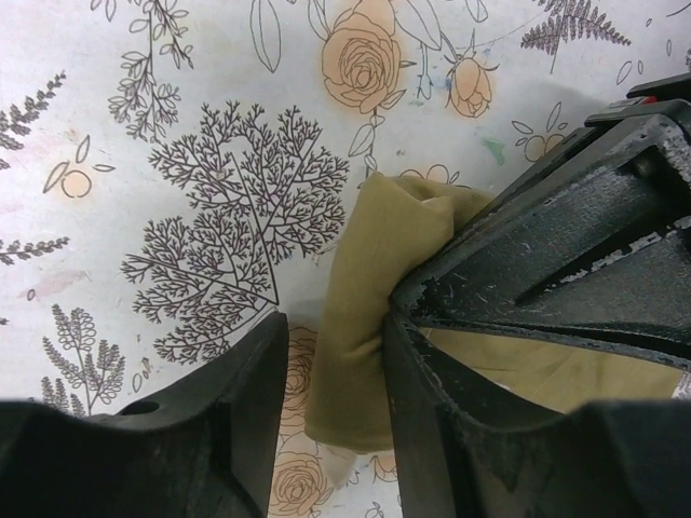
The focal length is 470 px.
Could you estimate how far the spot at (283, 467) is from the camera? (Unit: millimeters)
approximately 166 mm
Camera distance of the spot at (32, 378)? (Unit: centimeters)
approximately 13.2 cm
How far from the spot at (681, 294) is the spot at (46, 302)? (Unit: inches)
approximately 6.7 in
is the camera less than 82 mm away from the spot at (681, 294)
no
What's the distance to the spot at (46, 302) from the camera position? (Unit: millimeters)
approximately 129 mm
